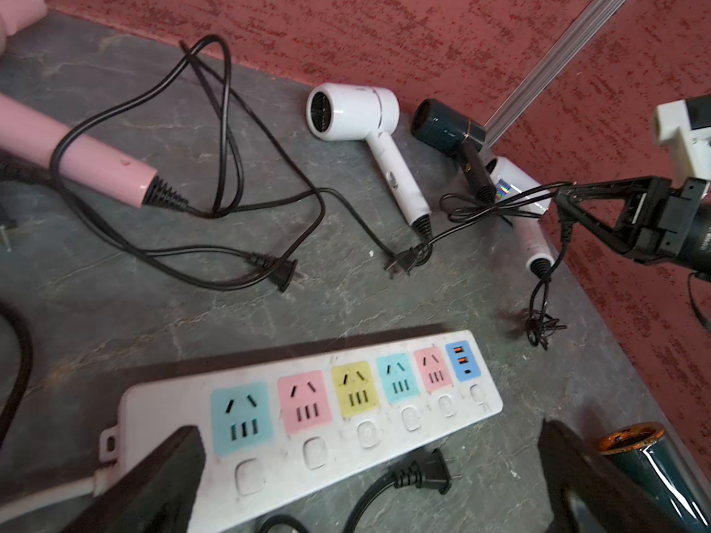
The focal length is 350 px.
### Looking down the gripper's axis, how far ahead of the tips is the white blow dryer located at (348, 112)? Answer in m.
0.392 meters

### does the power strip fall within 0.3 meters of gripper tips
yes

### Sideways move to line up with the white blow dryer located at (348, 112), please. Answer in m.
0.027 meters to the left

